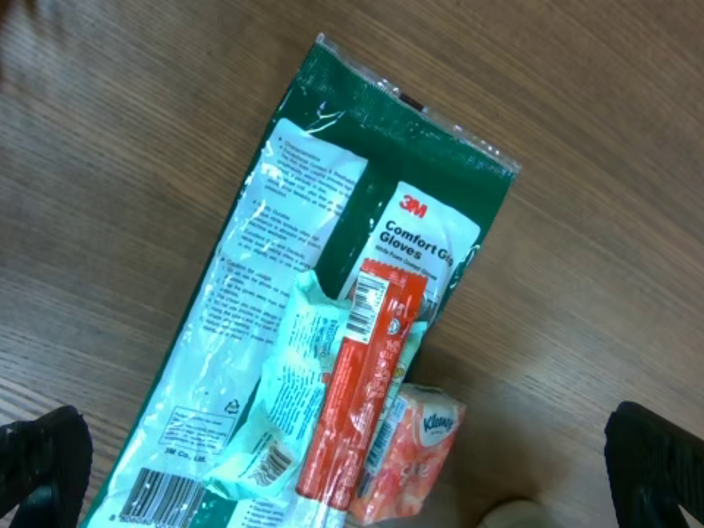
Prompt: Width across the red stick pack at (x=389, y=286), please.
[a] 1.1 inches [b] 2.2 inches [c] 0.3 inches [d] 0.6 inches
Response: [a]

